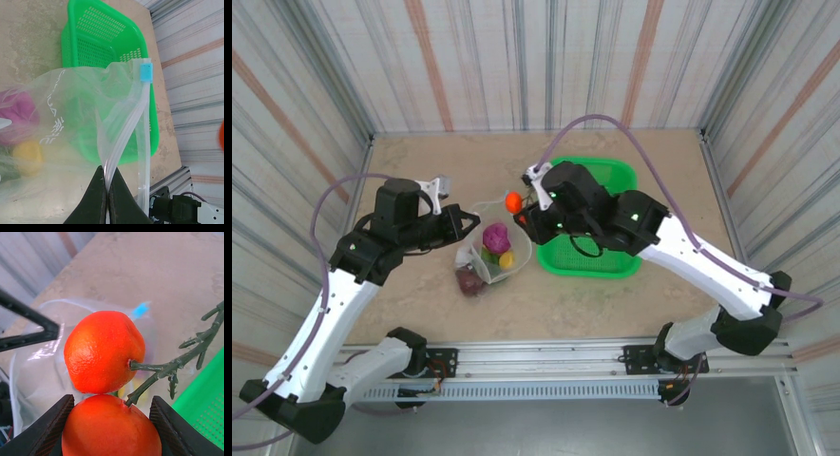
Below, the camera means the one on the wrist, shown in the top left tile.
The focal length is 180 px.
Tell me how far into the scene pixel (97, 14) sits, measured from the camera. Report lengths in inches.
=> Approximately 17 inches.
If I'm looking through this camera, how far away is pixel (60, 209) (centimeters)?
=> Approximately 35 centimeters.
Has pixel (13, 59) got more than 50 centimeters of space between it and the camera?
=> No.
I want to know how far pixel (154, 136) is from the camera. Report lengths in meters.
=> Approximately 0.48 meters.
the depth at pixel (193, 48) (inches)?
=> Approximately 30 inches.
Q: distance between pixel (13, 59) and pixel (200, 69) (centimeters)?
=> Approximately 70 centimeters.
